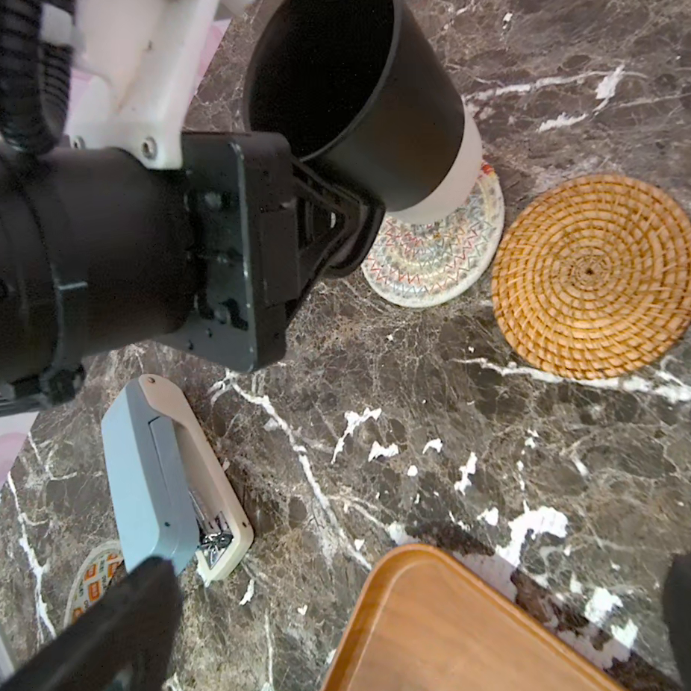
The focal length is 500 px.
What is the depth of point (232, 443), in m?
0.364
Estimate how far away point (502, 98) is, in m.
0.332
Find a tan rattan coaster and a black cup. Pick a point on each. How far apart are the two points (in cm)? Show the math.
Tan rattan coaster: at (598, 257), depth ≈ 26.6 cm
Black cup: at (394, 101), depth ≈ 20.0 cm
Difference in the image plane ≈ 11.7 cm
Depth difference = 26.6 − 20.0 = 6.6 cm
Distance = √(difference in the image plane² + depth difference²) = √(11.7² + 6.6²) = 13.4 cm
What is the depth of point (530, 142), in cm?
31.1
